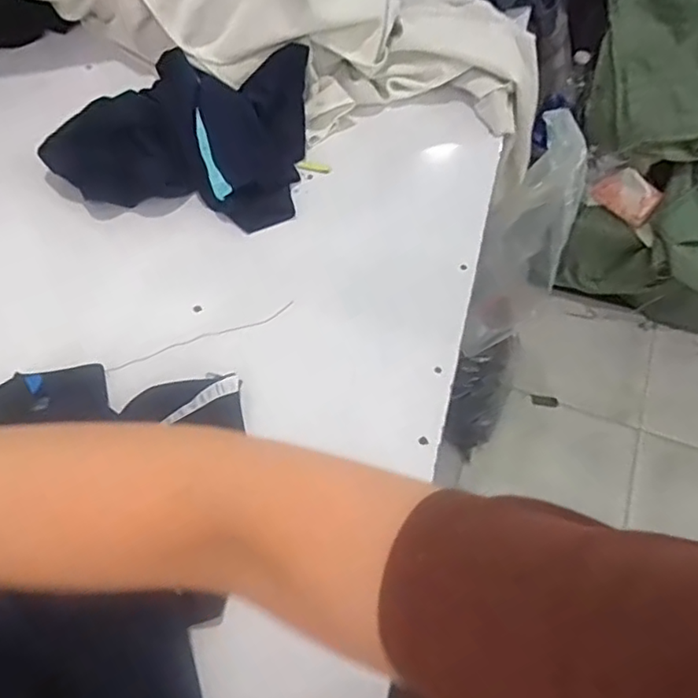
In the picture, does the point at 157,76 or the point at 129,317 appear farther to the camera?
the point at 157,76

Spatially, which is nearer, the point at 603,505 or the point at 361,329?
the point at 361,329

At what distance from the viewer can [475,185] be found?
0.851 metres

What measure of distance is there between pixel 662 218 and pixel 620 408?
459 millimetres

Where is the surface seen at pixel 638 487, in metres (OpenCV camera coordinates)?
(0.682, 0.339, 1.425)

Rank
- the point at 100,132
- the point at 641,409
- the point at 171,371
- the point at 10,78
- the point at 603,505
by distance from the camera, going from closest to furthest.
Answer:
the point at 171,371
the point at 100,132
the point at 10,78
the point at 603,505
the point at 641,409

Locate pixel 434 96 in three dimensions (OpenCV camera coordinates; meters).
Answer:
(0.130, -0.394, 1.006)

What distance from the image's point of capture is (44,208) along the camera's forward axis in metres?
0.811

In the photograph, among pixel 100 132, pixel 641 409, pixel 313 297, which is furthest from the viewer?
pixel 641 409

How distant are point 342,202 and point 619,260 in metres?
1.020

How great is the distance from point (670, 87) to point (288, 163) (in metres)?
0.953

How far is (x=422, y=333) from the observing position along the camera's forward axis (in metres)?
0.737

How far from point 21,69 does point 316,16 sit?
0.505m

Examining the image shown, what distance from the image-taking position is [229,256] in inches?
30.81

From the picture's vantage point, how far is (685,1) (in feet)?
4.176

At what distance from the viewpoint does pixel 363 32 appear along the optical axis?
0.881 m

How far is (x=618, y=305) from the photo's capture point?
5.654ft

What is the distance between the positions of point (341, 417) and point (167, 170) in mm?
436

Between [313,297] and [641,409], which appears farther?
[641,409]

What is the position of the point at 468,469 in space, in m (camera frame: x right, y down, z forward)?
(0.285, 0.300, 1.426)

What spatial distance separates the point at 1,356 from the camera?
0.686 metres

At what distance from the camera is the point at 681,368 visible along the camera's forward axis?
1589mm

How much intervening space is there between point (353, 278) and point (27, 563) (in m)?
0.607
